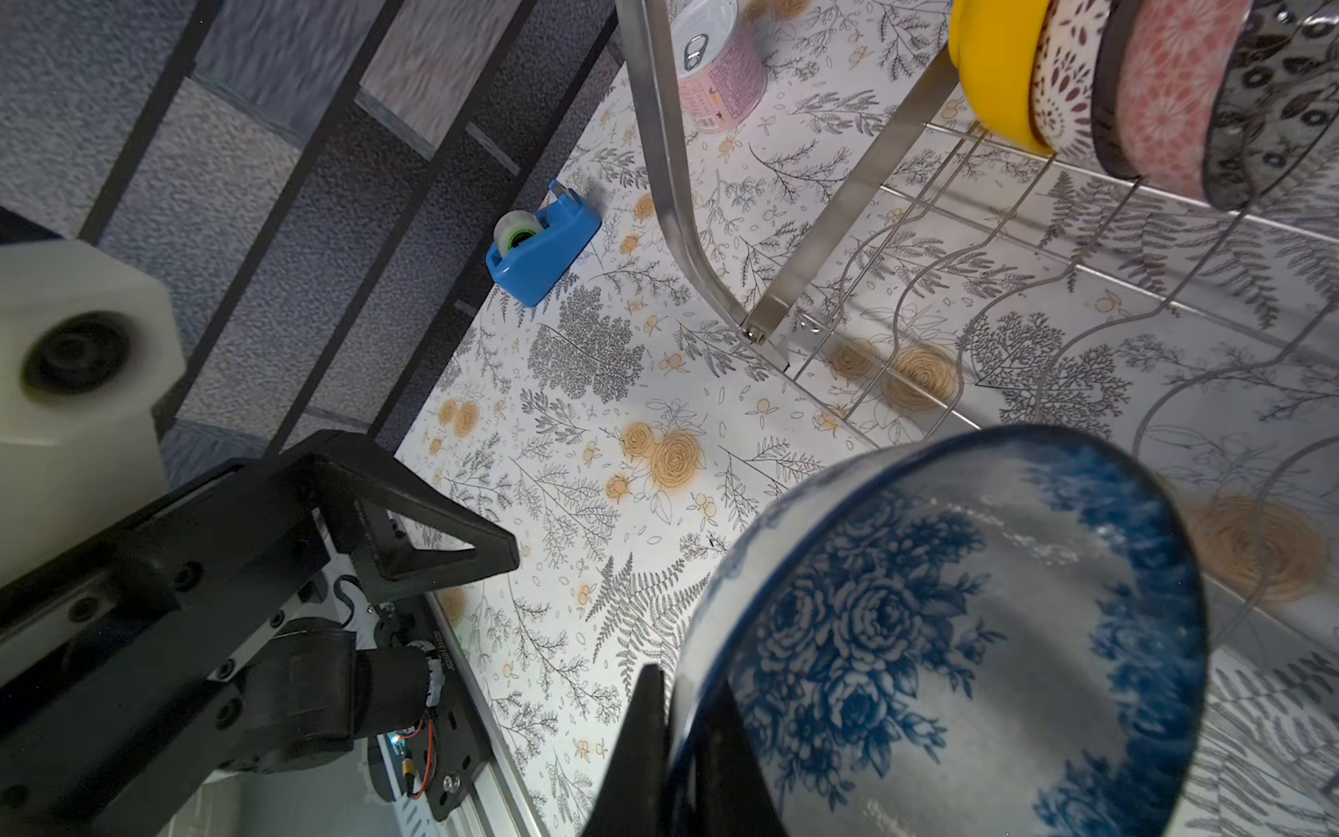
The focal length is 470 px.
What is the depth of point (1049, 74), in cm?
19.2
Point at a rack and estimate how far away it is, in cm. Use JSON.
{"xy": [811, 318], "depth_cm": 32.6}
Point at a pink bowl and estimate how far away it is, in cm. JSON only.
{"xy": [1183, 39], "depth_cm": 15.7}
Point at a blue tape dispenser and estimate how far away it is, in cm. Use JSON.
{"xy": [541, 242], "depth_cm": 46.5}
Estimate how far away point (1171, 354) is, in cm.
22.2
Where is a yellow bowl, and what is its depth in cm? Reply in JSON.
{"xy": [997, 39], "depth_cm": 19.9}
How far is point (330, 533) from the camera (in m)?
0.18
